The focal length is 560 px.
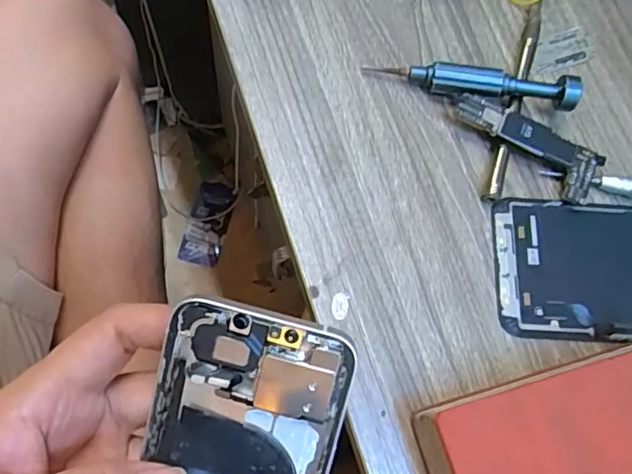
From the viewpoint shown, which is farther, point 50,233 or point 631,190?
point 50,233

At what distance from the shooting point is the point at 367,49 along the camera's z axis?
0.976ft

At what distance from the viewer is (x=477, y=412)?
0.678 feet

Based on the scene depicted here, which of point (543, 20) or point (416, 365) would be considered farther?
point (543, 20)

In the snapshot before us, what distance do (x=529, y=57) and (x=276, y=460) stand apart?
23.9 cm

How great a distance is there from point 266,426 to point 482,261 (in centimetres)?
12.7

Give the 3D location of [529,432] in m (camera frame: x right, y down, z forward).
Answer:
(0.077, 0.071, 0.203)

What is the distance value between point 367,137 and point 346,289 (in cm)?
7.9

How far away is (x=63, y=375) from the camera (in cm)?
20.9

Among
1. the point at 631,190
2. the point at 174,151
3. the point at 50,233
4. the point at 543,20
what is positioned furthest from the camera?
the point at 174,151

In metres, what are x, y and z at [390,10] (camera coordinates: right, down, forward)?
(0.041, -0.124, 0.307)

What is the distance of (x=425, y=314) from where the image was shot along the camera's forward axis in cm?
25.7

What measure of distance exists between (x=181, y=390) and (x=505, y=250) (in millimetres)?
160

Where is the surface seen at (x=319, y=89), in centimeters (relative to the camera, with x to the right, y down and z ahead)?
(0.2, -7.5, 28.7)

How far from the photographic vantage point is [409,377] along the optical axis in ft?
0.81

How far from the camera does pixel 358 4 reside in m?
0.31

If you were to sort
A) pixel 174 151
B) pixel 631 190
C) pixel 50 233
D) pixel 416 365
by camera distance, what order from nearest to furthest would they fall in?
pixel 416 365
pixel 631 190
pixel 50 233
pixel 174 151

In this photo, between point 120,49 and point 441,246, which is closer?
point 441,246

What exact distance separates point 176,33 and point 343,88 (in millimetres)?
874

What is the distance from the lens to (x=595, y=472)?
20.2 cm

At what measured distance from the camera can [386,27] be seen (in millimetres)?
303

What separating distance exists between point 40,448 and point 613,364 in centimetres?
21.7

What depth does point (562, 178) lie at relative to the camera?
27.9 centimetres
